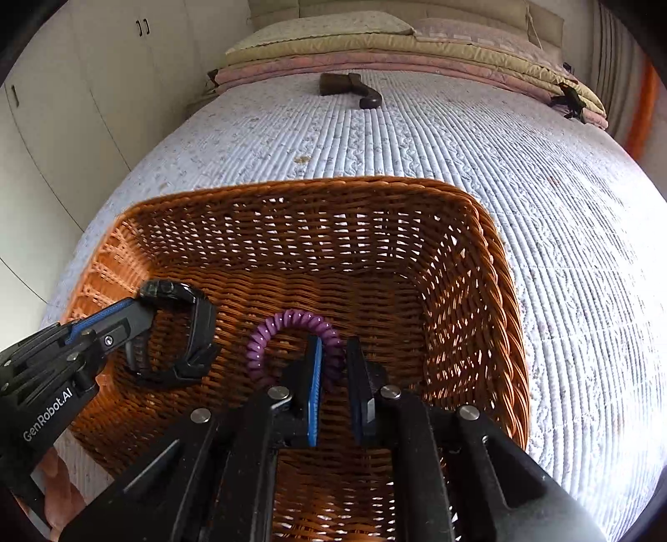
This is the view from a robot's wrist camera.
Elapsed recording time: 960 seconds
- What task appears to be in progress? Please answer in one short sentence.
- A gripper appears to be handling a purple coiled band in a wicker basket.
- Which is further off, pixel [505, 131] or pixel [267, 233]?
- pixel [505, 131]
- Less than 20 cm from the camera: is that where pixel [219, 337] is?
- yes
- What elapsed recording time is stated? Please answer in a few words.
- 960 seconds
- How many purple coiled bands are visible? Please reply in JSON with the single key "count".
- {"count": 1}
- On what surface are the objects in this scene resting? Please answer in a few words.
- A bed with a light, textured cover.
